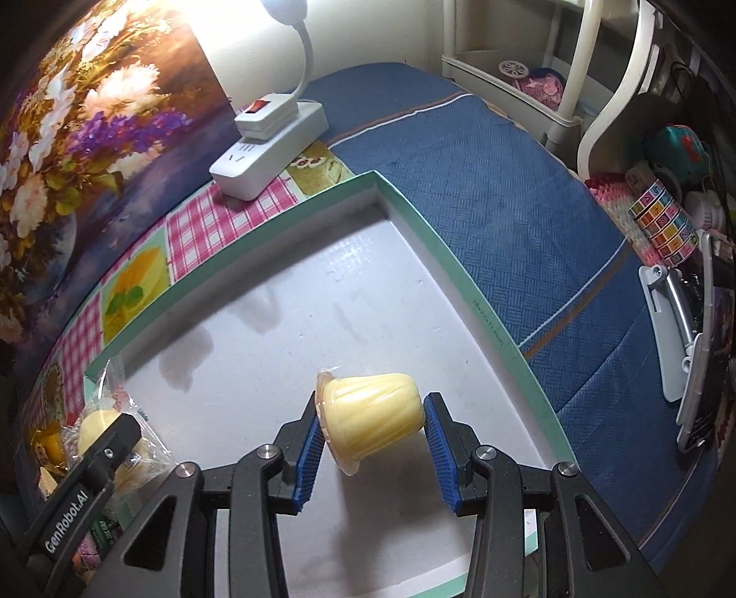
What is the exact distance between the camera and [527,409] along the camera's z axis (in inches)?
5.00

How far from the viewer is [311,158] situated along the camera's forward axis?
21.2 centimetres

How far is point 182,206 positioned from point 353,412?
0.26 metres

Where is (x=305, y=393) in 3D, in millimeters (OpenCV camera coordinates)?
(-37, 39, 151)

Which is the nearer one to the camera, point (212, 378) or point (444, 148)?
point (212, 378)

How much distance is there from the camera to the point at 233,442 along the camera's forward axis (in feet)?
0.48

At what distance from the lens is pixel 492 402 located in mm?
139

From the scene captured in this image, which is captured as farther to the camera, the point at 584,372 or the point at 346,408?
the point at 584,372

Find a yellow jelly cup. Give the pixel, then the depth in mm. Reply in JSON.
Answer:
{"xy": [368, 405], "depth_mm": 102}

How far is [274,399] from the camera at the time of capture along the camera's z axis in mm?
151

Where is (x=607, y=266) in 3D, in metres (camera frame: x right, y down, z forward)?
(0.177, -0.044, 0.155)

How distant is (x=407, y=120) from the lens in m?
0.22

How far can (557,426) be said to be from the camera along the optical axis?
106 mm

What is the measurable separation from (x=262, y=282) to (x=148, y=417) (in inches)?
5.50

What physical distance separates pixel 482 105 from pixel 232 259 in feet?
0.94

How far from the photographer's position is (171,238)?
0.673 ft

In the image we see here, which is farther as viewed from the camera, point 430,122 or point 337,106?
point 337,106

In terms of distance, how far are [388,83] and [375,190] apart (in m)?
0.22
